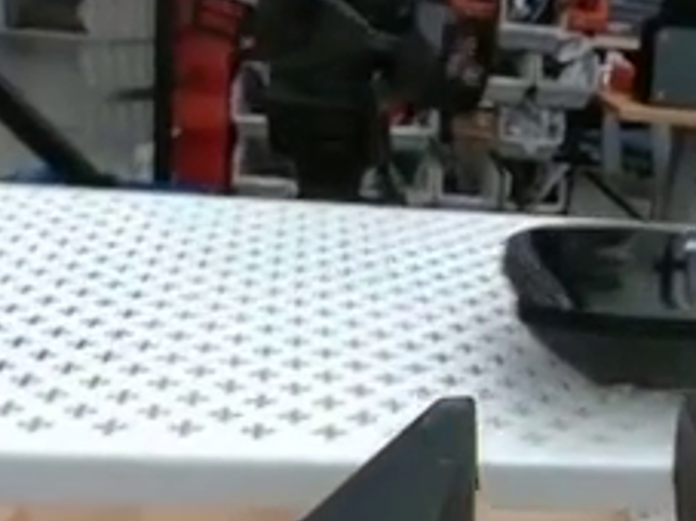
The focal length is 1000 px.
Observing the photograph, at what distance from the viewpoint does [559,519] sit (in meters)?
0.458

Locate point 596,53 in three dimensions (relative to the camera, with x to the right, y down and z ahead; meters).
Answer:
(0.562, -0.466, 2.196)

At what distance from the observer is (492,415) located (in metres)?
0.237

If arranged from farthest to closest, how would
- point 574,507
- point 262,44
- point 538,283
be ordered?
point 262,44
point 538,283
point 574,507

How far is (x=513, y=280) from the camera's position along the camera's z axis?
10.29 inches

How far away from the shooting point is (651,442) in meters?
0.225

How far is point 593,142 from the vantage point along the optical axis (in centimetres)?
266.9

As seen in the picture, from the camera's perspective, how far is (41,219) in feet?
1.198

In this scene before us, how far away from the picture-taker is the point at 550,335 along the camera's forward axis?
237 millimetres

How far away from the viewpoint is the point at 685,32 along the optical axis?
7.043ft

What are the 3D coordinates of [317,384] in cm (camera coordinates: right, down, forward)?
(-0.7, 3.1, 25.1)

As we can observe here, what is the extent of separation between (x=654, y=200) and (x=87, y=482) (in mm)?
2577

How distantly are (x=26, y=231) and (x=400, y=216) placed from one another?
14.4cm

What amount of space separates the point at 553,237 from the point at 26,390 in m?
0.152

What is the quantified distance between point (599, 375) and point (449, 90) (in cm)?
39.1

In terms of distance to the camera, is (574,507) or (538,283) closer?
(574,507)

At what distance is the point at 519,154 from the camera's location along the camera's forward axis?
218.7 cm

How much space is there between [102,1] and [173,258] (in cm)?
226.3

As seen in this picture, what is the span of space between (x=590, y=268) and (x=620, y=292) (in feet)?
0.047

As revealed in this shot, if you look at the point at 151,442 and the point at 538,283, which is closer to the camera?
the point at 151,442

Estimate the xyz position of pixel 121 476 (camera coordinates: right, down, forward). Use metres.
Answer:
(-0.046, 0.044, 0.211)

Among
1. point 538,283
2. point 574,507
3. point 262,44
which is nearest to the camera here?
point 574,507
